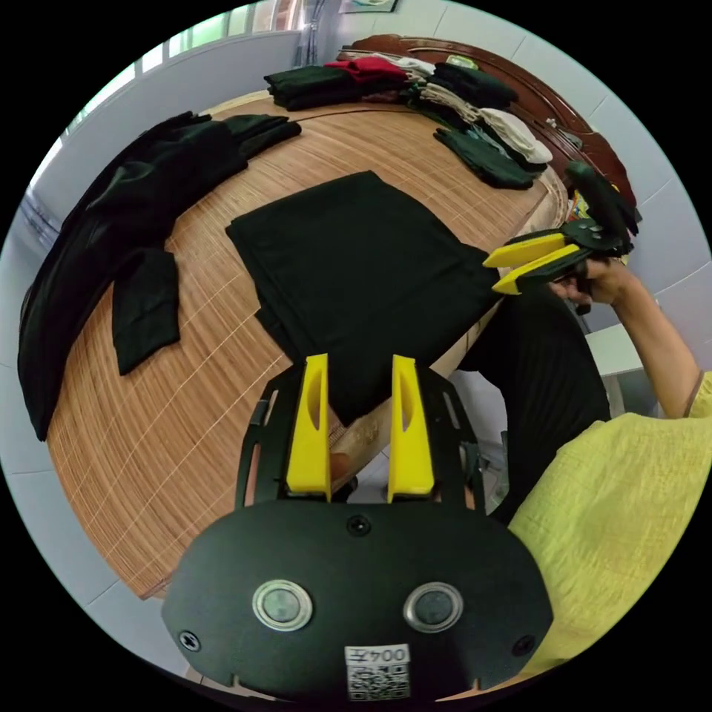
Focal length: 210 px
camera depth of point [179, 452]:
20.2 cm
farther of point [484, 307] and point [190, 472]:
point [484, 307]
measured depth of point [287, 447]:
7.2 cm
